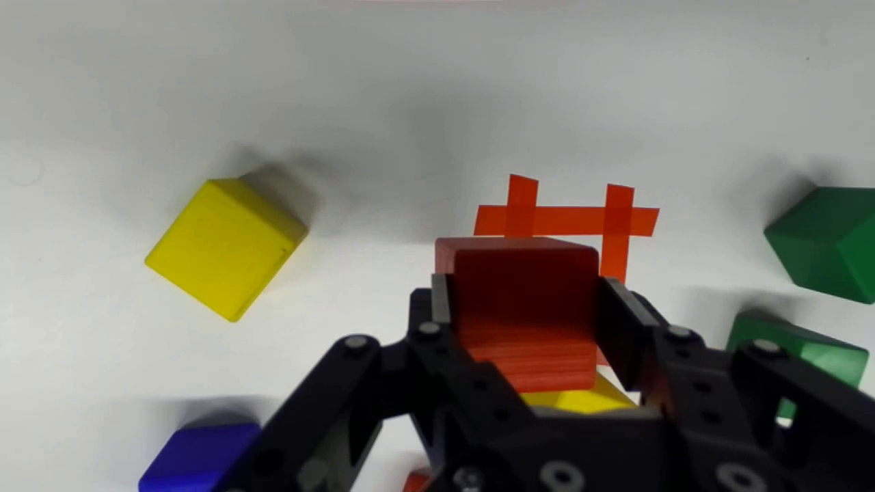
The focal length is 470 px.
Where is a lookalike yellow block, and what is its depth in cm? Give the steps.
Pixel: (223, 250)
Edge pixels: (182, 212), (270, 279)
Span in the image = √((270 - 182)² + (279 - 212)²) = 111 px
Actual span ≈ 4.9 cm
Depth = focal length × actual span / span in the image = 470 × 4.9 / 111 = 20.7 cm
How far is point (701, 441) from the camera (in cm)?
7.7
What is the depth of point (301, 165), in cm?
26.2
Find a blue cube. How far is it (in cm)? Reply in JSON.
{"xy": [202, 449], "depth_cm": 25.0}
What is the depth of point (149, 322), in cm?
26.3
